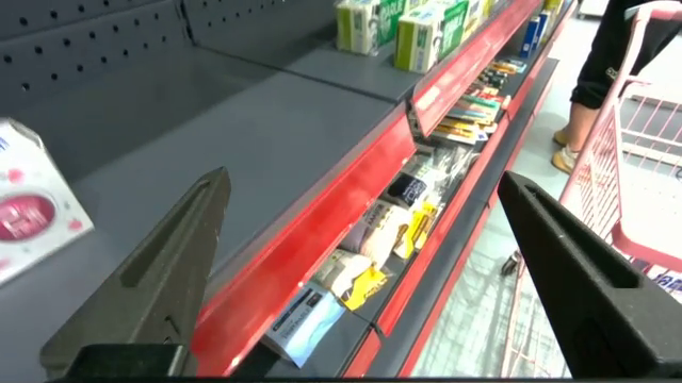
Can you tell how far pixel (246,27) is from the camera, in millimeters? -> In camera coordinates, pixel (246,27) has a depth of 498 millimeters.
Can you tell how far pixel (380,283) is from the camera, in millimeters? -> In camera coordinates, pixel (380,283) has a depth of 659 millimeters.
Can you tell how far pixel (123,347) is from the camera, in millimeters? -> In camera coordinates, pixel (123,347) has a depth of 65 millimeters.
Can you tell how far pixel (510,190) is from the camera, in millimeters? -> In camera coordinates, pixel (510,190) has a depth of 120 millimeters.
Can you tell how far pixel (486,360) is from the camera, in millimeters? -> In camera coordinates, pixel (486,360) has a depth of 1058 millimeters.
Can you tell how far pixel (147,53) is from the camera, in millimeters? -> In camera coordinates, pixel (147,53) has a depth of 413 millimeters.
